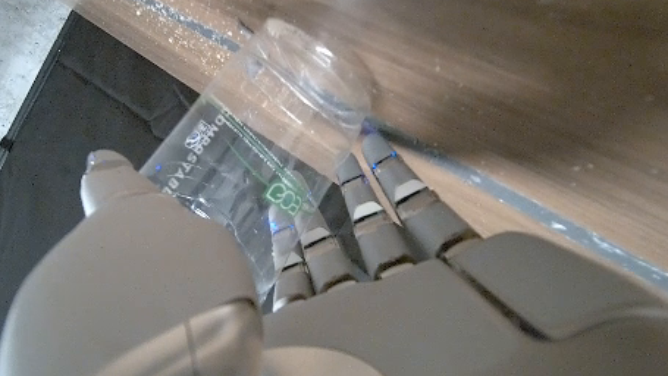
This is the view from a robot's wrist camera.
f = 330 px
Find the depth of the spot at pixel [632, 273]. 0.157m
Which one is farther, camera-wise: the spot at pixel [438, 59] or the spot at pixel [300, 102]? the spot at pixel [300, 102]
From the camera, how far is the spot at pixel [310, 69]? 0.133m
What's the depth of the spot at pixel [441, 56] in this frame? 0.104m
How far is the spot at pixel [554, 127] from where the picture was taken? 0.104m
How far does the camera sit from the spot at pixel [212, 24]? 0.197m
The spot at pixel [310, 69] from the spot at pixel [212, 24], distance? 0.105m
